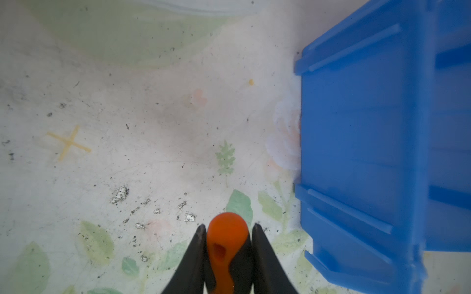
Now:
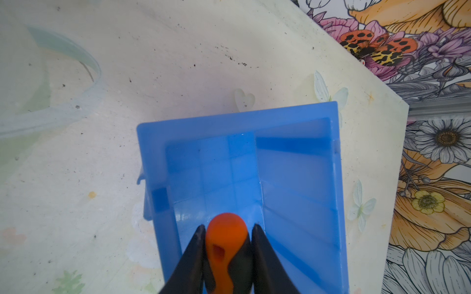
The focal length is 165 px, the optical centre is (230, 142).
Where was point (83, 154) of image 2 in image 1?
[250, 44]
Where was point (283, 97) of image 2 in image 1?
hidden
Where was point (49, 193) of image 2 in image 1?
[225, 70]
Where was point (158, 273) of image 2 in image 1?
[285, 174]
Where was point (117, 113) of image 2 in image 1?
[277, 16]
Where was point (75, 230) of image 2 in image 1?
[236, 109]
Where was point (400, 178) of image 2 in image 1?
out of view
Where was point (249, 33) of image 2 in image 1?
out of view
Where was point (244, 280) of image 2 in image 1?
on the gripper
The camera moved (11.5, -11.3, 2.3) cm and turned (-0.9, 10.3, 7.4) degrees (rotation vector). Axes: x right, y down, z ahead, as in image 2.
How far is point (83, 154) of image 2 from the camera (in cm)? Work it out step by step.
Same point in image 1: (250, 44)
Lens distortion: small, but non-square pixels can throw off triangulation
Depth ≈ 15.6 cm
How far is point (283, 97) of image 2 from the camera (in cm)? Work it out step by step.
Same point in image 1: hidden, so can't triangulate
Depth ≈ 26.3 cm
